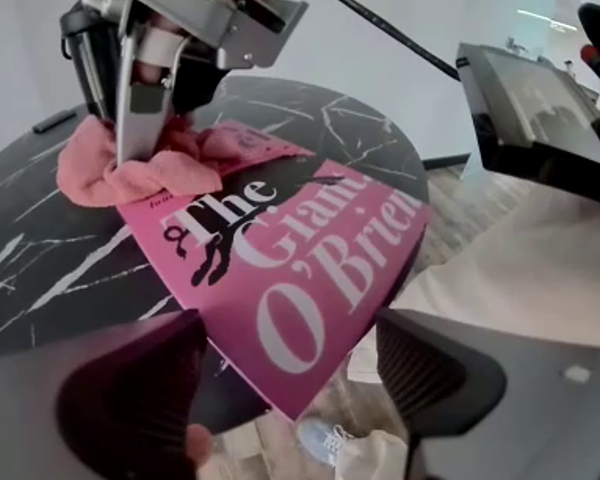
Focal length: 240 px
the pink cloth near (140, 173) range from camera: 13.5 cm
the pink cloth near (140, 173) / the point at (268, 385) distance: 14.5 cm
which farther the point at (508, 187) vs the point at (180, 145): the point at (508, 187)
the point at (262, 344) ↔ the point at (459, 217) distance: 139.2 cm
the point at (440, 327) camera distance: 6.9 cm
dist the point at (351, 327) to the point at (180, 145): 17.3 cm
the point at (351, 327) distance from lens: 10.9 cm
